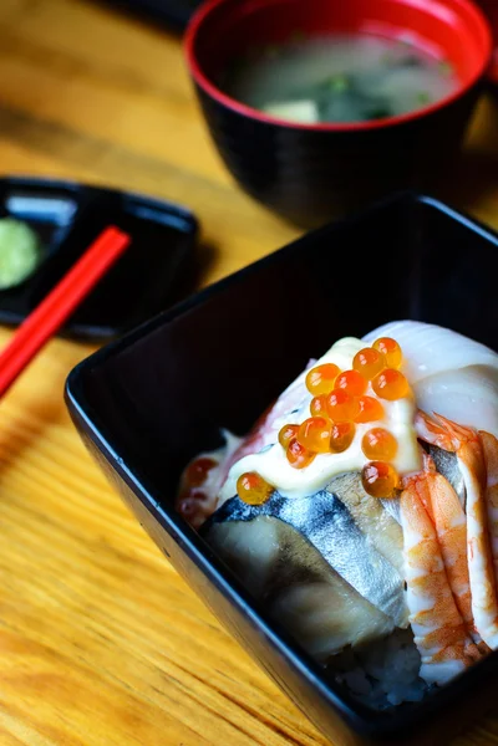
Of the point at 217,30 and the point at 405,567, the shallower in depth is the point at 405,567.
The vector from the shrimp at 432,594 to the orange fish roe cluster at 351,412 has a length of 2 inches.
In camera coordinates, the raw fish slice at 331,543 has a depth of 13 inches.
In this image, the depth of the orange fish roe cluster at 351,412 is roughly 13 inches.
